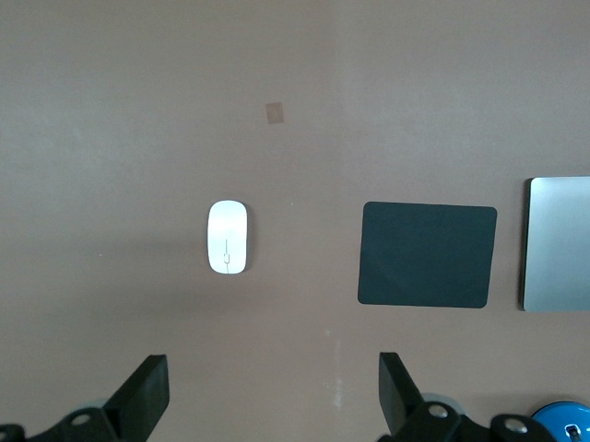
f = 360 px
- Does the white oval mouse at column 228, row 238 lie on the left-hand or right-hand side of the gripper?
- left
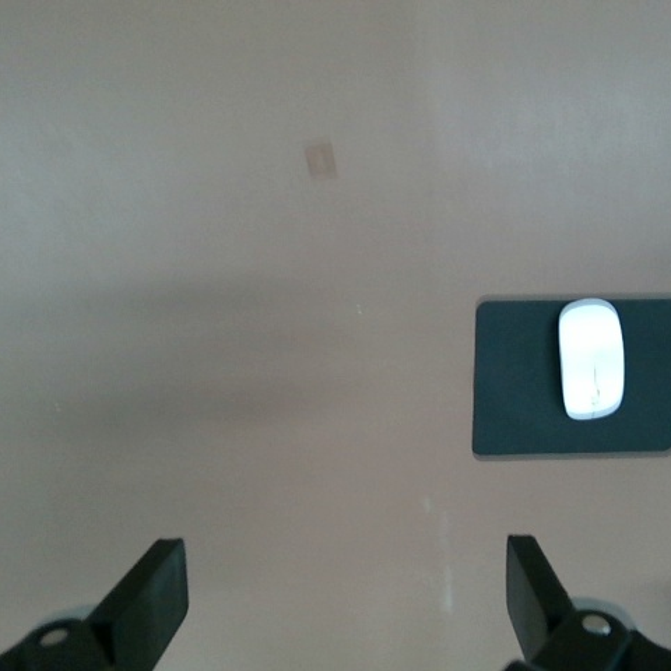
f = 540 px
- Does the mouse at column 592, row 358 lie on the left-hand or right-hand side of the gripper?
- right
